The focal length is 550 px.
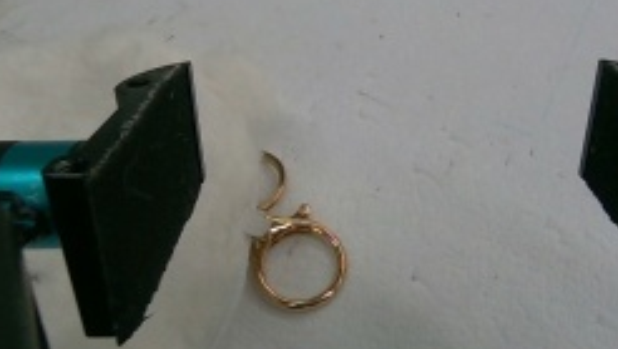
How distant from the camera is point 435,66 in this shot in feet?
0.680

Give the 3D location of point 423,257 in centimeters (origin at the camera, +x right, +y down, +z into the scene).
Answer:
(3.4, 2.4, 16.2)

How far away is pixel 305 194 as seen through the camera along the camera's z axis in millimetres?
177

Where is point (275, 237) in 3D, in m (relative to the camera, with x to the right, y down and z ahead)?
(-0.010, 0.018, 0.168)

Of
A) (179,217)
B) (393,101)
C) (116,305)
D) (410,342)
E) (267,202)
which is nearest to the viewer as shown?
(116,305)

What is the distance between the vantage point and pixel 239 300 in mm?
158

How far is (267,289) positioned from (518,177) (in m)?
0.088

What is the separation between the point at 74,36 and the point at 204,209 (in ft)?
0.348

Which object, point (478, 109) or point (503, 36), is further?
point (503, 36)

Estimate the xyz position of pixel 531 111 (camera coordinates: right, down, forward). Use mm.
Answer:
(81, -23, 192)

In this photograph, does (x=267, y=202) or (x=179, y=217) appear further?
(x=267, y=202)

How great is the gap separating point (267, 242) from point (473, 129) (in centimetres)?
8.2

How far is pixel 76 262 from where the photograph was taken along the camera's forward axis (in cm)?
7.7

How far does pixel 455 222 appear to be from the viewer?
16.8 centimetres

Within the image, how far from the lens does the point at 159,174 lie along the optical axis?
93 mm

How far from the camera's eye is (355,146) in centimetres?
18.7

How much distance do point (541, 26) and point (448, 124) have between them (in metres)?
0.071

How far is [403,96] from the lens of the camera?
19.9 centimetres

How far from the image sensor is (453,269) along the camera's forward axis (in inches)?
6.26

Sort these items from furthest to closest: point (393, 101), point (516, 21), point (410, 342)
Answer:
1. point (516, 21)
2. point (393, 101)
3. point (410, 342)

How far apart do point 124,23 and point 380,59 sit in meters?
0.109

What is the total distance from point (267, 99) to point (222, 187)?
40 millimetres

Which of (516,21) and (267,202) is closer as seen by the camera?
(267,202)
